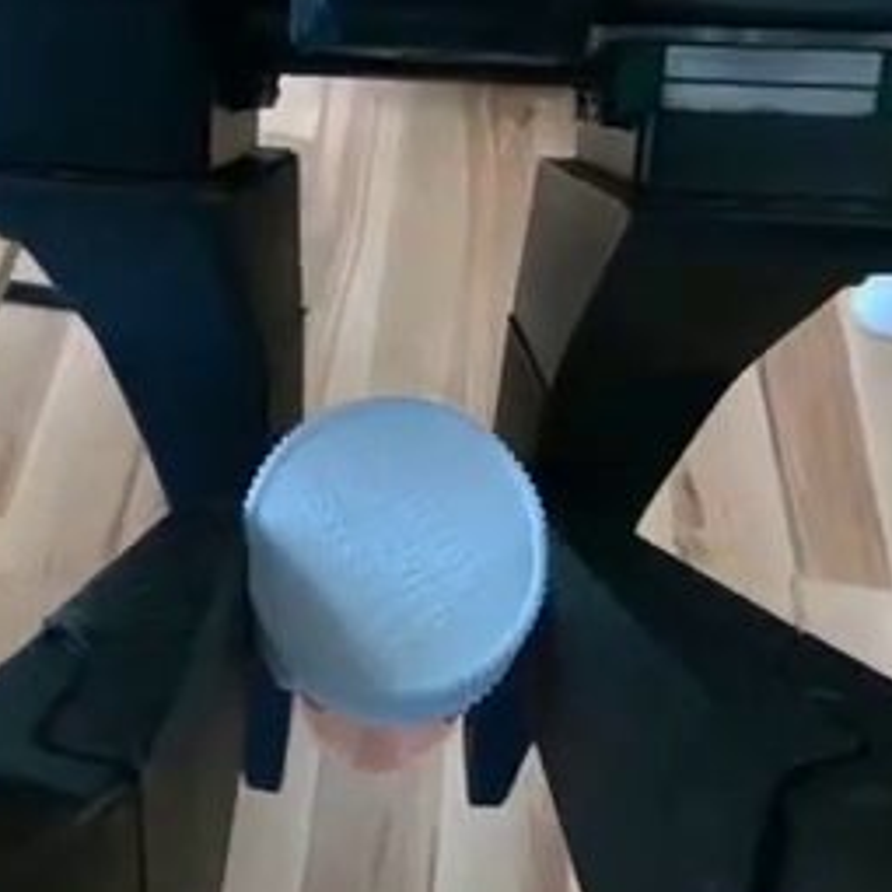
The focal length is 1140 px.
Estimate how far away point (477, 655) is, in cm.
8.9
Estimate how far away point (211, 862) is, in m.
0.08
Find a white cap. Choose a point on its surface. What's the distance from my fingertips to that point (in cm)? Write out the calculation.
Where the fingertips would meet: at (402, 543), depth ≈ 11.0 cm
White cap: at (393, 557), depth ≈ 9.1 cm
Forward = object depth − fingertip depth = 9.1 − 11.0 = -1.9 cm
Right of the fingertips ≈ -0.2 cm
Down from the fingertips ≈ -0.2 cm
Straight-line distance = √(forward² + right² + down²) = √((-1.9)² + (-0.2)² + (-0.2)²) = 1.9 cm
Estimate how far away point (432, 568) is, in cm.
9.1
